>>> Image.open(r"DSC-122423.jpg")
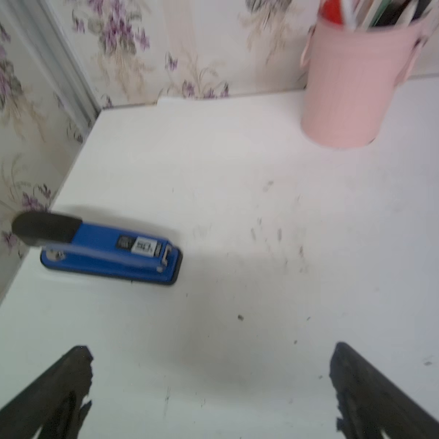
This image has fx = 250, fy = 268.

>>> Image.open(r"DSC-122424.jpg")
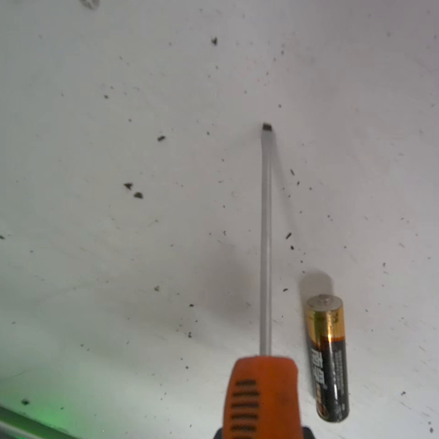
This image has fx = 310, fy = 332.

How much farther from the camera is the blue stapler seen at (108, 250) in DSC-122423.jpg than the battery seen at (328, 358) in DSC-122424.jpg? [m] 0.088
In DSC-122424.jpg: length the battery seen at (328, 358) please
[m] 0.052
